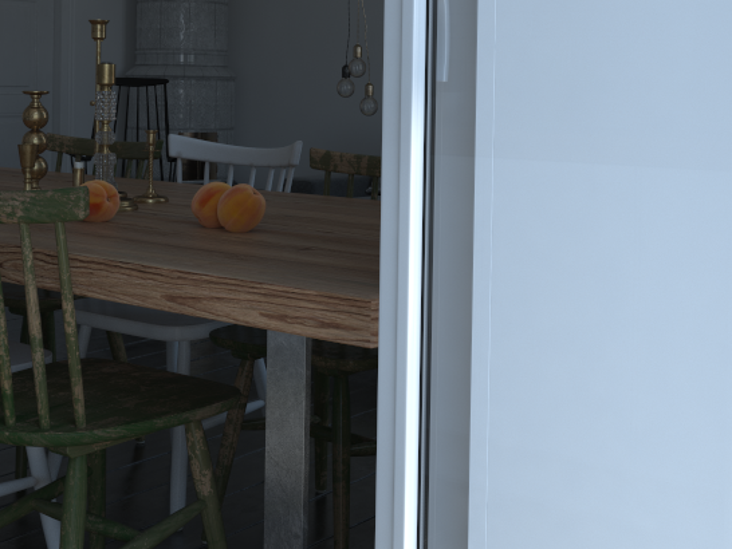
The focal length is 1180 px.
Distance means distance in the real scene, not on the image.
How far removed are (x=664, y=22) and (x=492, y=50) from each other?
250 centimetres

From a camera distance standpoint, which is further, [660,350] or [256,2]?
[660,350]

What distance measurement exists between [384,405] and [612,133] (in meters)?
15.8

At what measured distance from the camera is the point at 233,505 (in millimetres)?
2843

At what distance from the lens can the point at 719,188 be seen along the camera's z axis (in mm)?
16624

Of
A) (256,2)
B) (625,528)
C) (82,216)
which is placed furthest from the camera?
(625,528)

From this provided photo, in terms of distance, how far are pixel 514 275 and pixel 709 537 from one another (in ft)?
13.8

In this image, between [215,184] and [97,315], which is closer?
[215,184]

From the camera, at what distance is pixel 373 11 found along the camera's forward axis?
7.16m

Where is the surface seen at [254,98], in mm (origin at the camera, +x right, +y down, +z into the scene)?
(-751, -1175, 7826)

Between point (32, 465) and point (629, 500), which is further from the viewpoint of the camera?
point (629, 500)

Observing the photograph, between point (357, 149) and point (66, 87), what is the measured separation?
6.20ft

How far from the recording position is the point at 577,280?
16588mm

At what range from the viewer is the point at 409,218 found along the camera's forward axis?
4.18 feet

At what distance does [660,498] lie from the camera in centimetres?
1629

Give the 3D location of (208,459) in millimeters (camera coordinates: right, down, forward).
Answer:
(-275, 319, 2133)

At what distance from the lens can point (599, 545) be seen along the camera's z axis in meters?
16.1

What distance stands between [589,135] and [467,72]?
195 cm

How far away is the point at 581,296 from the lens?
16577 mm

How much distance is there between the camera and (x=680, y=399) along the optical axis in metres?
16.5

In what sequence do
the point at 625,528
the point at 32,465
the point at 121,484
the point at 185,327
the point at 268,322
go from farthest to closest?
the point at 625,528
the point at 121,484
the point at 185,327
the point at 32,465
the point at 268,322

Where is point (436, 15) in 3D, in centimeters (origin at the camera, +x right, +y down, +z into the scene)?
(98, -359, 1609)

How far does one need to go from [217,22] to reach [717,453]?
11.3m
